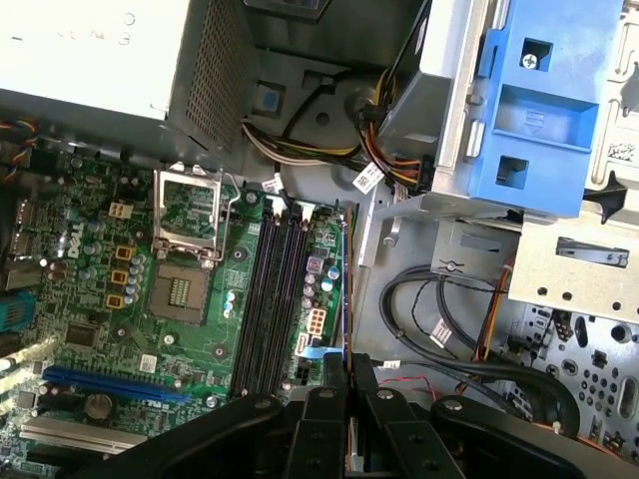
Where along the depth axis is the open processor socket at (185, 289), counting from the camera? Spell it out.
thirty centimetres
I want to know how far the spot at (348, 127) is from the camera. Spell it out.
thirty-one centimetres
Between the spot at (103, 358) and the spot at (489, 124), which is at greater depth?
the spot at (103, 358)
